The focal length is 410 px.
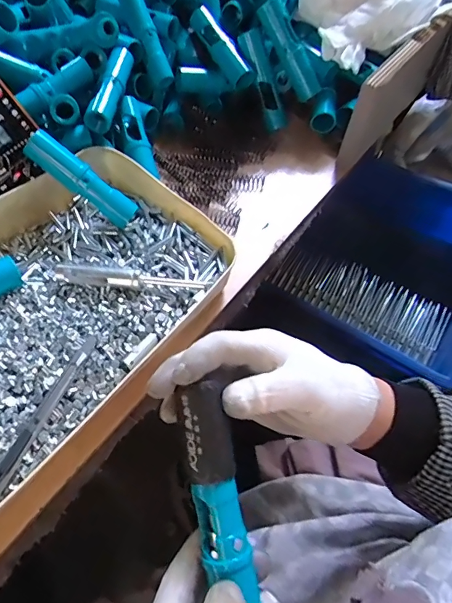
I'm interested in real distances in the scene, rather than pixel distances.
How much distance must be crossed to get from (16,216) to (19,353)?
16.2 cm

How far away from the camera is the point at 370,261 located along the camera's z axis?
810 millimetres

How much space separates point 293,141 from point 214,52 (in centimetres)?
15.2

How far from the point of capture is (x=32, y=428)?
27.5 centimetres

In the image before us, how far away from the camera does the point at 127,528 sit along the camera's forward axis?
729 mm

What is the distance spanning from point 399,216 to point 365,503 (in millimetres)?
471

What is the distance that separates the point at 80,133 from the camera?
419 millimetres

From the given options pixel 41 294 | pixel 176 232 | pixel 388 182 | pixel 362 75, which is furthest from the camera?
pixel 388 182

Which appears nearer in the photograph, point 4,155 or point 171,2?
point 4,155

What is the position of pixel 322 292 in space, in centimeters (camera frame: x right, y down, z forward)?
(15.6, -1.8, 70.2)

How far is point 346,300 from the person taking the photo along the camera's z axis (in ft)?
2.27

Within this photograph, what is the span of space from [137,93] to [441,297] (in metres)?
0.64

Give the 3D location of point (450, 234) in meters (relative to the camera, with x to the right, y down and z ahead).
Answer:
(0.368, -0.115, 0.717)

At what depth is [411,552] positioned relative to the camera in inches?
10.90

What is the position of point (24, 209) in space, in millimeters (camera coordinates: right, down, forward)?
(-209, -96, 399)

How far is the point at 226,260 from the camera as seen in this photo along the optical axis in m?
0.39

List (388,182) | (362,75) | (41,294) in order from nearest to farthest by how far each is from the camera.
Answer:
(41,294), (362,75), (388,182)

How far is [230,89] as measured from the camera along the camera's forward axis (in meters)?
0.51

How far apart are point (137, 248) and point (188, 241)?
1.99 inches

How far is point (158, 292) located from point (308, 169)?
11.55 inches

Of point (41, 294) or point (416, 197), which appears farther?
point (416, 197)

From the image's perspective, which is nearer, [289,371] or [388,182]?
[289,371]

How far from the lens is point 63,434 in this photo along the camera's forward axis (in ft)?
0.94
